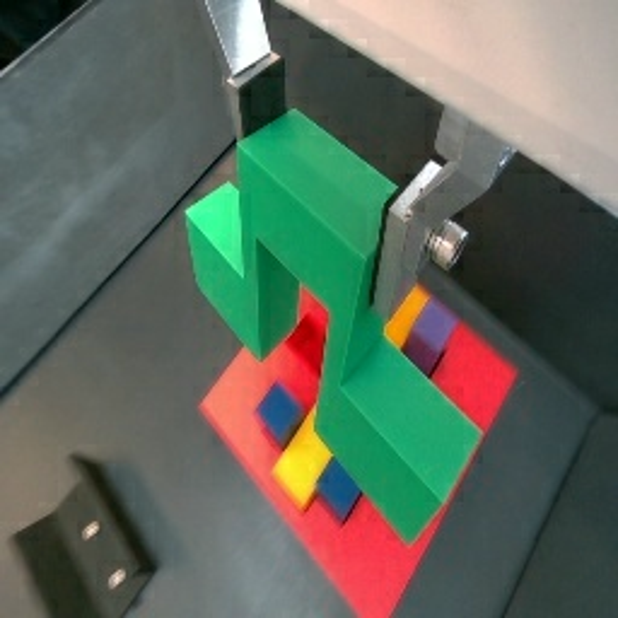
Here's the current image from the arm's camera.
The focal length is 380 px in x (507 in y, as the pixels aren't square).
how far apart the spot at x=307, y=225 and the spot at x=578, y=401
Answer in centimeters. About 42.5 centimeters apart.
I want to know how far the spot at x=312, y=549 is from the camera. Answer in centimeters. It's roughly 34.0 centimeters from the lens.
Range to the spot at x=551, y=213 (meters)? Its depth is about 0.353 meters.
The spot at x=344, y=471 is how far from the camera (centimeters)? Its depth is about 30.6 centimeters.
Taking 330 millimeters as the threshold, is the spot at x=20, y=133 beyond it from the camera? Yes.
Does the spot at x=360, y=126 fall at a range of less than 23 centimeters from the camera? No.
